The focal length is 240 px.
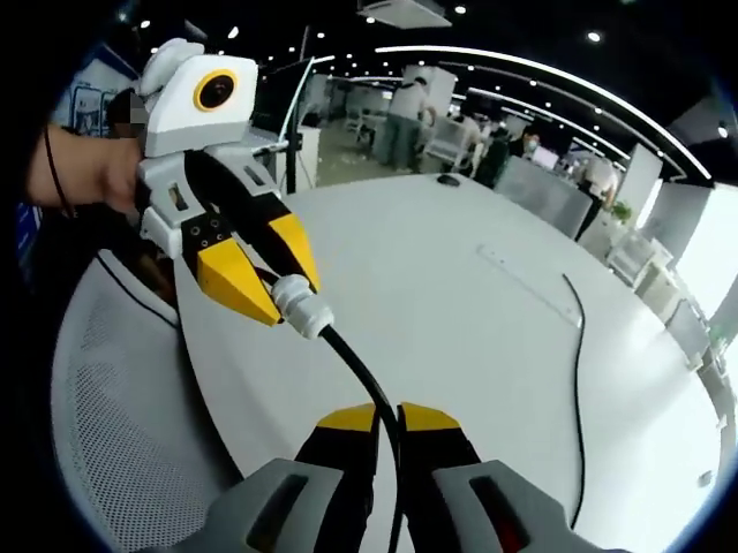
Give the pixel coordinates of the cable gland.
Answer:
(300, 307)

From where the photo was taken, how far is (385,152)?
3.312 metres

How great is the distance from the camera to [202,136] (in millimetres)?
102

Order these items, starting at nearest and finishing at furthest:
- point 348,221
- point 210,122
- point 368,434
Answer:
point 368,434
point 210,122
point 348,221

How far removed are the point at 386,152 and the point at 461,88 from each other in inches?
116.30

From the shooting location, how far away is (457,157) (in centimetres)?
247.9

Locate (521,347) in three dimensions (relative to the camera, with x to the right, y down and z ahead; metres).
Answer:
(0.223, 0.097, 0.331)

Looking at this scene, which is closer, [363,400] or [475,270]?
[363,400]

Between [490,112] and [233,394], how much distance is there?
12.485 ft

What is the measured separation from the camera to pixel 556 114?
118.09 inches

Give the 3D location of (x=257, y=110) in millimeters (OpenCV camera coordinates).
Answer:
(-399, -575, 565)

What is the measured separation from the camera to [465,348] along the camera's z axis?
31.7 centimetres

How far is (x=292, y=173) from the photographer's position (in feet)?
2.276

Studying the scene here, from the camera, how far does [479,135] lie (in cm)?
265.9

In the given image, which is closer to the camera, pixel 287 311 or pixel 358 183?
pixel 287 311

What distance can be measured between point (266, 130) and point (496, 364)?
0.768m

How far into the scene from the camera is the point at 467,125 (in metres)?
2.327

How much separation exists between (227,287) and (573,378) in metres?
0.463
